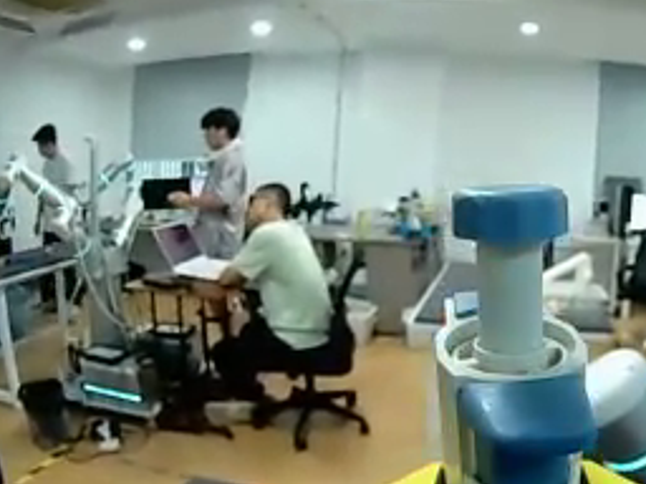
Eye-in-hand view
Prompt: How far into the scene is the spot at pixel (639,162), counting from the camera in m?
Response: 4.61m

Prompt: Please report the distance between the lens and the pipette at (513,472). In m, please.
Response: 0.07m

Prompt: What's farther from the viewpoint: the spot at pixel (56,250) or the spot at pixel (240,409)?
Response: the spot at pixel (56,250)

Prompt: How far off is the spot at pixel (591,323) from whoever took this picture in m?
Response: 1.70m

Prompt: Tell me how far it is between the spot at pixel (639,162) and the pipette at (513,472). In m, please.
Response: 5.54m

Prompt: Which one is closer to the lens, the spot at pixel (132,207) or the spot at pixel (624,238), in this image?
Response: the spot at pixel (132,207)

Prompt: Camera distance of the spot at pixel (324,228) in m?
Response: 4.52m

